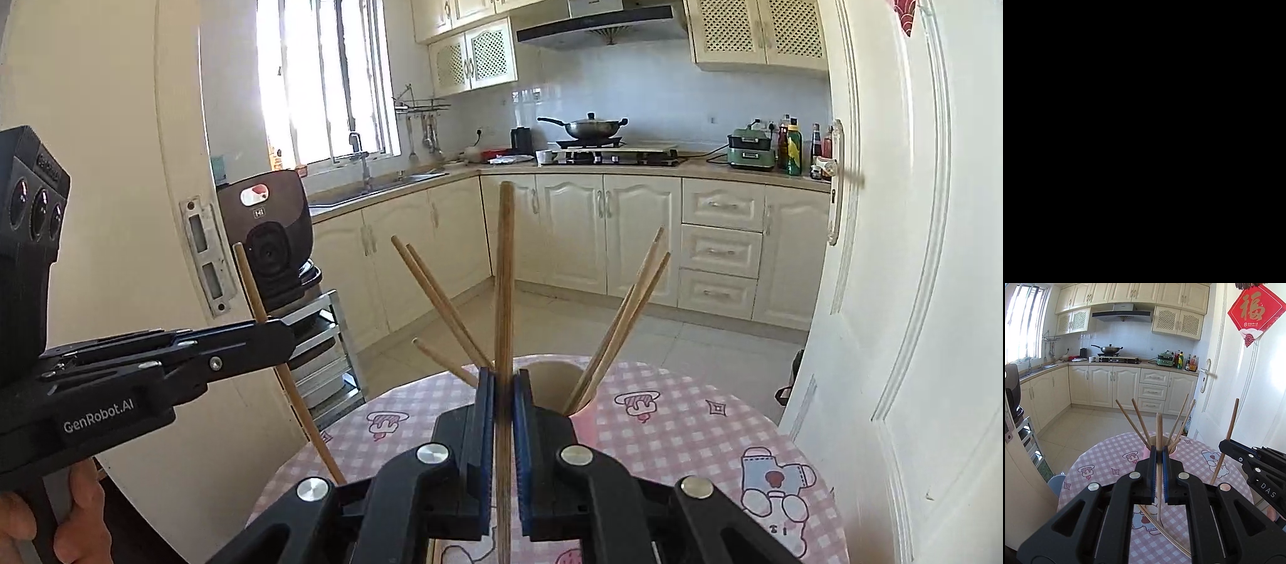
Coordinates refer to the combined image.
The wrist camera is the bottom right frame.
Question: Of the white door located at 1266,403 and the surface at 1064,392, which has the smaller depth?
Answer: The white door located at 1266,403.

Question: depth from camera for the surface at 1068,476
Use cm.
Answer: Roughly 31.8cm.

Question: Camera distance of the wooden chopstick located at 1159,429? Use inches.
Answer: Roughly 5.3in.

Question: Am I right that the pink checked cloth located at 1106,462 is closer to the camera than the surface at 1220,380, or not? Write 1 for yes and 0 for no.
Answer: 1

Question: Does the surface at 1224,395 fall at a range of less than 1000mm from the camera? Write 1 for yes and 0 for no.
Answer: 1

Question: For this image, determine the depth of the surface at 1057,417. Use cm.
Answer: Roughly 174.1cm.

